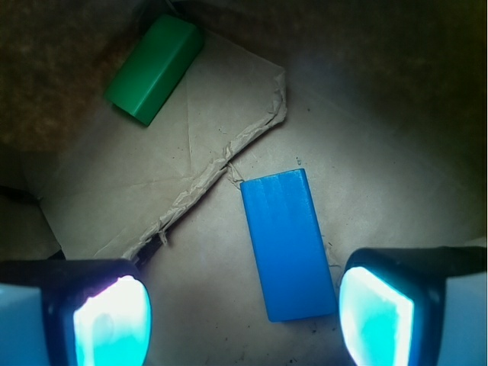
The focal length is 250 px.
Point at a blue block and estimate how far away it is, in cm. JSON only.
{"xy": [278, 205], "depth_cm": 10.6}
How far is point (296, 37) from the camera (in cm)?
12.2
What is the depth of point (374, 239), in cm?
11.0
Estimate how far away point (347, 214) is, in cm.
11.4
